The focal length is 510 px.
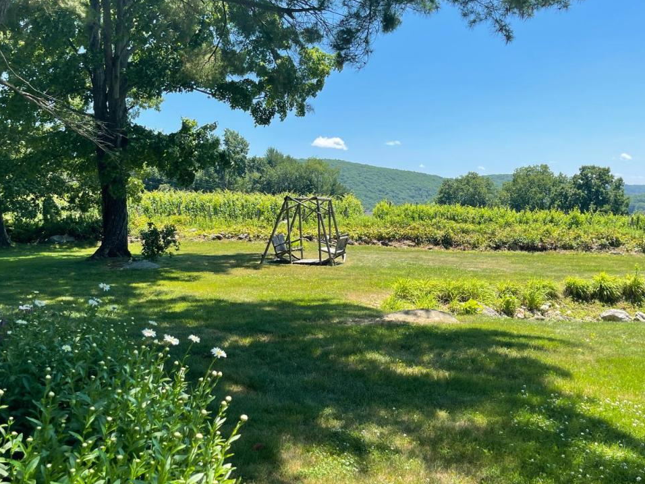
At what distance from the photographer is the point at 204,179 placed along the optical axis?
202 feet

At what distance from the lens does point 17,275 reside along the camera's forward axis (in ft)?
32.9

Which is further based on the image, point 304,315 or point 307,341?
point 304,315

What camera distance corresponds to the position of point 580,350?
5.48m

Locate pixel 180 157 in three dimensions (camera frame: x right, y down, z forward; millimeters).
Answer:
(-3145, -1871, 11375)

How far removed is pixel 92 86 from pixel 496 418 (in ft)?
38.7

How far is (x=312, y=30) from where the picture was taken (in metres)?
6.75

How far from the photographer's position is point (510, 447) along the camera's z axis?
313cm

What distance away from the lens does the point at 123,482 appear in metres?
1.84

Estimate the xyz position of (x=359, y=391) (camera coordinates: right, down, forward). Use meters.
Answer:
(0.29, 1.16, 4.06)

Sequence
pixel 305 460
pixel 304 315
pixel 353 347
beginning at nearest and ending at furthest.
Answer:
1. pixel 305 460
2. pixel 353 347
3. pixel 304 315

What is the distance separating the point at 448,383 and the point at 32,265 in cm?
1050

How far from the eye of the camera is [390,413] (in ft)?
11.9

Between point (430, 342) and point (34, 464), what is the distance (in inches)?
170

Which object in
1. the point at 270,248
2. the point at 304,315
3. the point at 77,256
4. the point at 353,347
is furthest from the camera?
the point at 270,248

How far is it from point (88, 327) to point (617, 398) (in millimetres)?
3982

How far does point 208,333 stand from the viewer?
5.60 m

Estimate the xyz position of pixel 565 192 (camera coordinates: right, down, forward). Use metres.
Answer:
(29.22, -5.94, 61.54)

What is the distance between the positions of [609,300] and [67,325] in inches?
360

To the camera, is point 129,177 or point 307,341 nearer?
point 307,341

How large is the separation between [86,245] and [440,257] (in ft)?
37.6

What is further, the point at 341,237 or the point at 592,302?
the point at 341,237

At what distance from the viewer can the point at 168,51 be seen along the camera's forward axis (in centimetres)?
1187
